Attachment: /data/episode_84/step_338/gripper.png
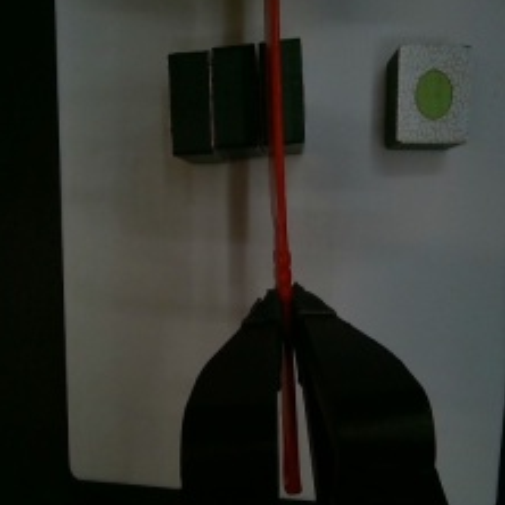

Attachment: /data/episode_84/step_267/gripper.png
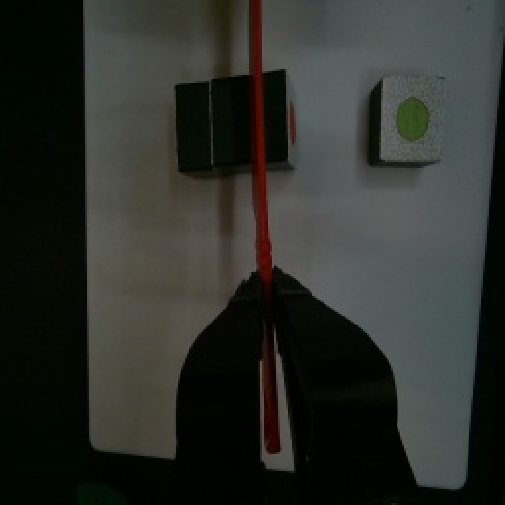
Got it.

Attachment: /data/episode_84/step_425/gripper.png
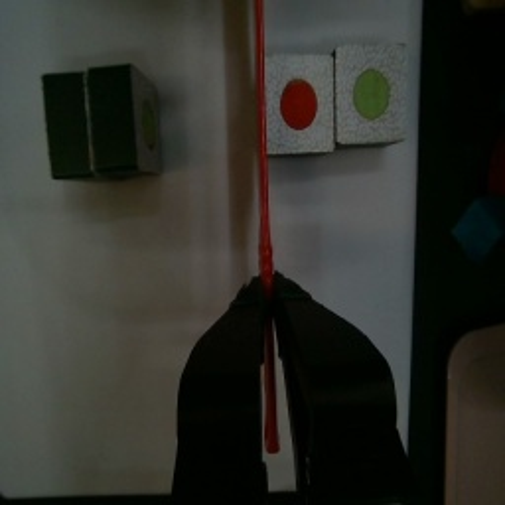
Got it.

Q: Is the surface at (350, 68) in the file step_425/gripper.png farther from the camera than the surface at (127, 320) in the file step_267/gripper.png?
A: Nope.
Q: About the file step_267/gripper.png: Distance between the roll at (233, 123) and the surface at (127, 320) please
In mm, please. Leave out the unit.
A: 134
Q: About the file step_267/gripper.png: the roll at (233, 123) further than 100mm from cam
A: Yep.
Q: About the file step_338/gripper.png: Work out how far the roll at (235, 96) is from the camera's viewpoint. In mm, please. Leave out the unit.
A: 169
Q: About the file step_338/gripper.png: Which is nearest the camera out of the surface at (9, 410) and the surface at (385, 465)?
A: surface at (385, 465)
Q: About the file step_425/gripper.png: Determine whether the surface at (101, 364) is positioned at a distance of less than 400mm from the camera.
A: Yep.
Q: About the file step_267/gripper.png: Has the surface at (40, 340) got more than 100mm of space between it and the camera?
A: Yep.
